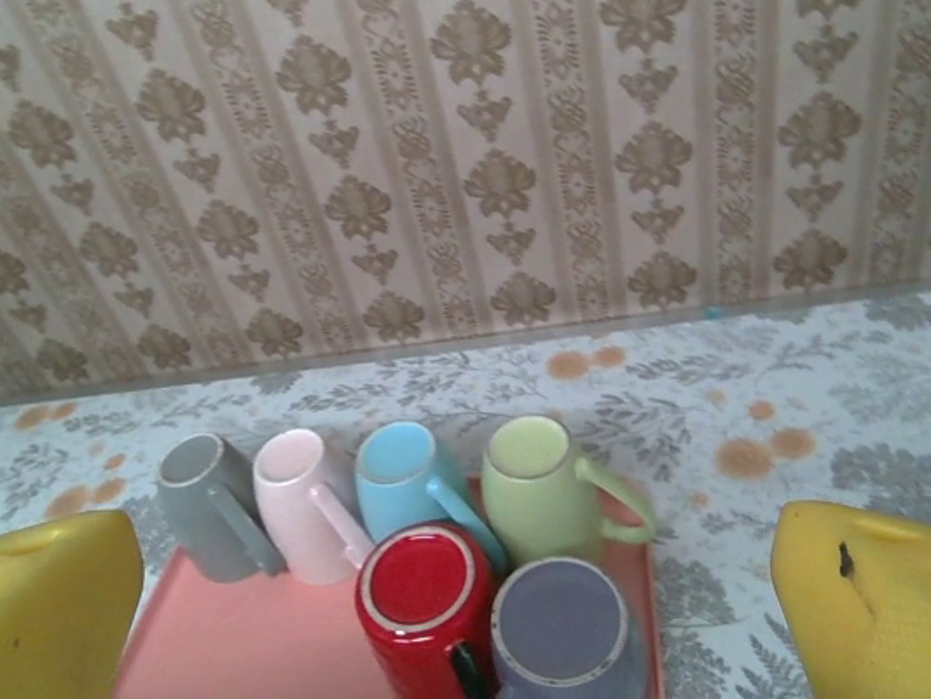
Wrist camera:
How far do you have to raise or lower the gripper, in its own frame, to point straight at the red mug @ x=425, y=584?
Down by 26.3 centimeters.
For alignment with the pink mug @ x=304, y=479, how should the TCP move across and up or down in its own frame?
Left by 9.7 centimeters, down by 25.2 centimeters.
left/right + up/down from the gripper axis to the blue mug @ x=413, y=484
Left by 2.1 centimeters, down by 24.0 centimeters.
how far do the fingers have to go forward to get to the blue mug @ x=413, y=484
27.9 centimeters.
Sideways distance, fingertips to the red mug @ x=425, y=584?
Left by 1.2 centimeters.
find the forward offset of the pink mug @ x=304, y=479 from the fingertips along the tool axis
29.9 centimeters.
